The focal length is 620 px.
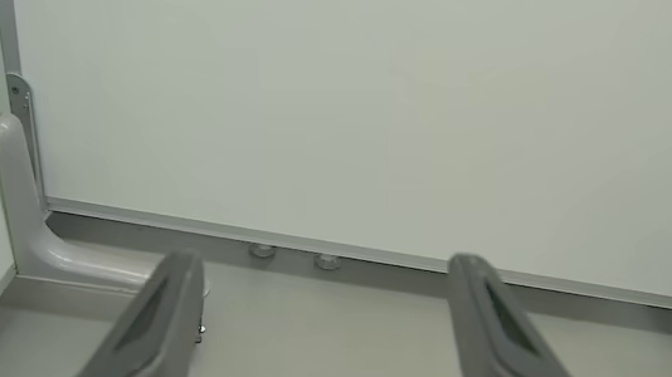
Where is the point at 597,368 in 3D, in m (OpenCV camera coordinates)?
(0.362, 0.247, 0.824)

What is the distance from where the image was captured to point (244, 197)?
0.804 meters

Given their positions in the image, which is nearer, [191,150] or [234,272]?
[191,150]

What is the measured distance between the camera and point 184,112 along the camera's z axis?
2.464ft

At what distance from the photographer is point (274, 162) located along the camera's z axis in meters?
0.779

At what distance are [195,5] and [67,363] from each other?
435 millimetres

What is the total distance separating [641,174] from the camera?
76.6 centimetres

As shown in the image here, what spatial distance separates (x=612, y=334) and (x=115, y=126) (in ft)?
2.478

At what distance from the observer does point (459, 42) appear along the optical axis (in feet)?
2.298

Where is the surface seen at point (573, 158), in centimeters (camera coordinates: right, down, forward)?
(28.7, -3.5, 76.0)

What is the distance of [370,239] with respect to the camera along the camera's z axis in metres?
0.827

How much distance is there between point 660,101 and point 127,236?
70.8cm

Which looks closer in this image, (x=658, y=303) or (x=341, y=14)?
(x=341, y=14)

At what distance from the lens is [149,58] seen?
0.721 meters

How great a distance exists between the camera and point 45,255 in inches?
26.98

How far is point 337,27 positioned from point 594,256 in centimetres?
45.5

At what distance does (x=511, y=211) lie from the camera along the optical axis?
2.615 feet

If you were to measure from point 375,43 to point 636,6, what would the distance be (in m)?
0.272

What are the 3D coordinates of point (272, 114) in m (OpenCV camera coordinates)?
(-0.075, -0.087, 0.748)

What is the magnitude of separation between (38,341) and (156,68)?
14.09 inches
